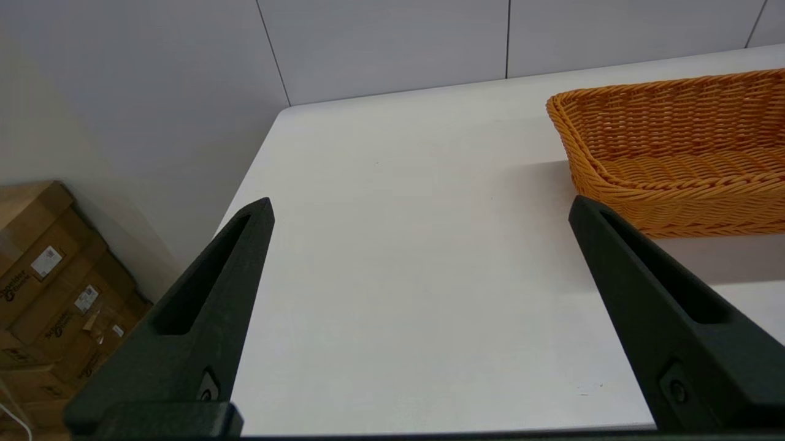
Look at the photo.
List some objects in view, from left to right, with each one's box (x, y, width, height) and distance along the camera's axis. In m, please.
1. brown cardboard box: [0, 181, 73, 95], 0.844 m
2. brown cardboard box: [0, 208, 94, 121], 0.872 m
3. brown cardboard box: [0, 252, 134, 114], 1.044 m
4. brown cardboard box: [0, 333, 106, 71], 0.919 m
5. brown cardboard box: [22, 399, 47, 30], 1.009 m
6. brown wicker basket: [547, 69, 238, 168], 0.452 m

